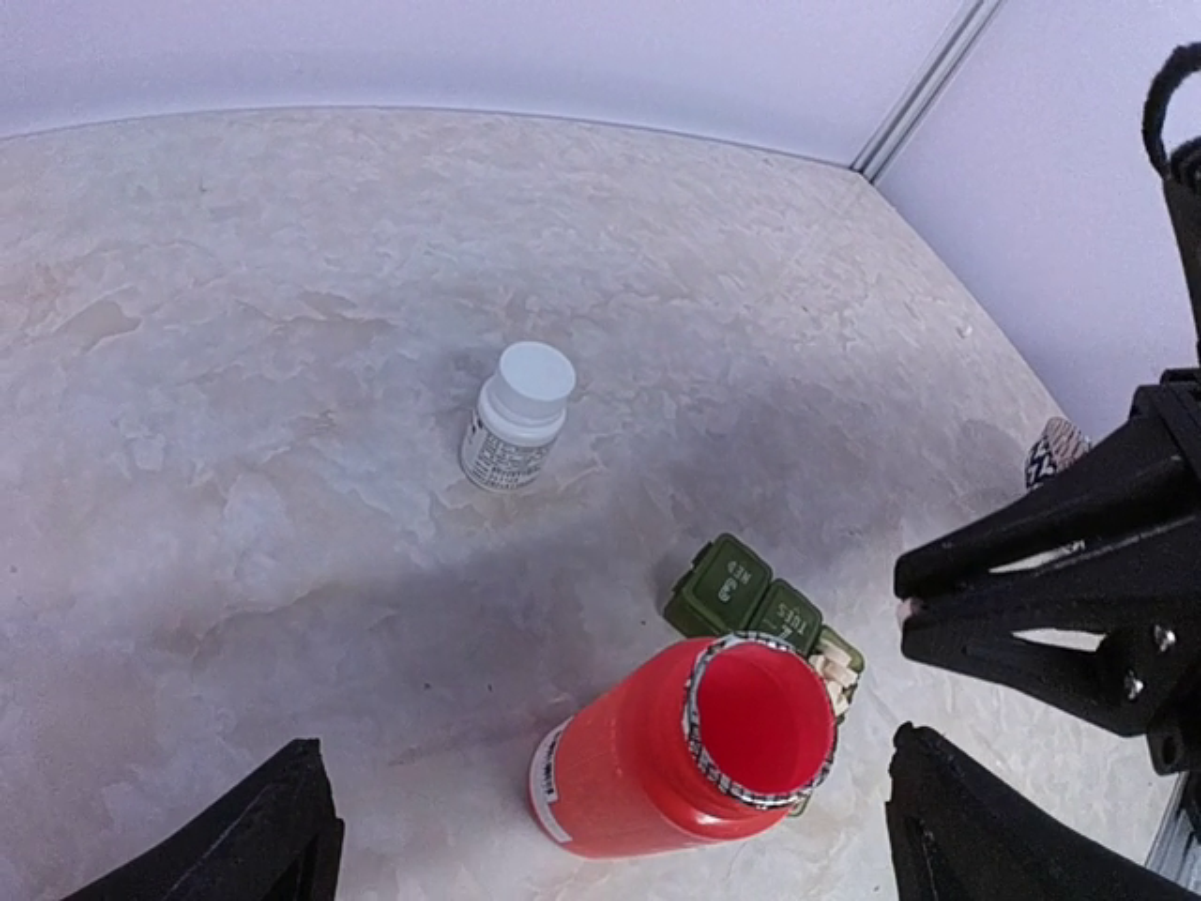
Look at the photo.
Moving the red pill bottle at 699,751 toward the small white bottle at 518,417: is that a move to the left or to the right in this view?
left
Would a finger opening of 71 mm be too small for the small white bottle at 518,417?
no
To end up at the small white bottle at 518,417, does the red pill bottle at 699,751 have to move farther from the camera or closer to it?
farther
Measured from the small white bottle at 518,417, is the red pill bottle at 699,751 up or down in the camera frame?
down
